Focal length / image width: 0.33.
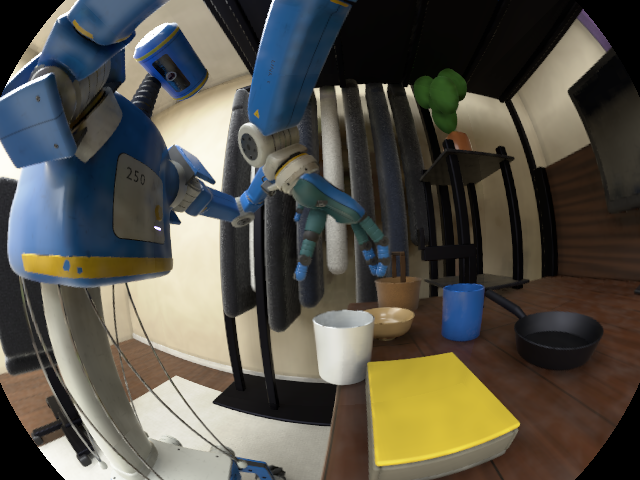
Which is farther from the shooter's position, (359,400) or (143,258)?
(143,258)

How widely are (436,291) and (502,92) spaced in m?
1.38

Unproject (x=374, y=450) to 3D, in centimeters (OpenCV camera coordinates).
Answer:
(3.8, 14.7, 9.1)

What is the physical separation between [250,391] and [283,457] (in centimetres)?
60.8

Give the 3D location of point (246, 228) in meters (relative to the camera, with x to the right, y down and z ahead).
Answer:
(-0.427, -0.067, 1.176)

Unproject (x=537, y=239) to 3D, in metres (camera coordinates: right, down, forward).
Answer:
(1.774, -0.004, 1.065)

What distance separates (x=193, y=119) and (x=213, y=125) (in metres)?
0.35

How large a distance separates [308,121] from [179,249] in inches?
56.20

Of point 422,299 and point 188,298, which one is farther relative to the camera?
point 188,298

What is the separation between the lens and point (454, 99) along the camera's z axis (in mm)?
649

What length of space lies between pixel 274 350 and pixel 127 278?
133.5 centimetres

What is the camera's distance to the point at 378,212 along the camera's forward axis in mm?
1292

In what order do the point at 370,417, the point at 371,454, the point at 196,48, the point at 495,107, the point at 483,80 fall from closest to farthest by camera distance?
the point at 371,454 < the point at 370,417 < the point at 483,80 < the point at 196,48 < the point at 495,107

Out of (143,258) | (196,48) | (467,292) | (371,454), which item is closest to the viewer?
(371,454)

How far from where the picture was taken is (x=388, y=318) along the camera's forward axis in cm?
45.1

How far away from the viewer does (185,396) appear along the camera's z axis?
91.3 centimetres

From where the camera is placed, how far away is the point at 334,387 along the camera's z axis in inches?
46.55

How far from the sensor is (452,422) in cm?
9.6

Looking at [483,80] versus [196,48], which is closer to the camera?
[483,80]

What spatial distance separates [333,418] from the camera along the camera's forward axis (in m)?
0.18

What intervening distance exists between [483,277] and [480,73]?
1.15 m

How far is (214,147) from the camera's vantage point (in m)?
1.53

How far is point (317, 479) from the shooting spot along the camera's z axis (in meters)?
0.45
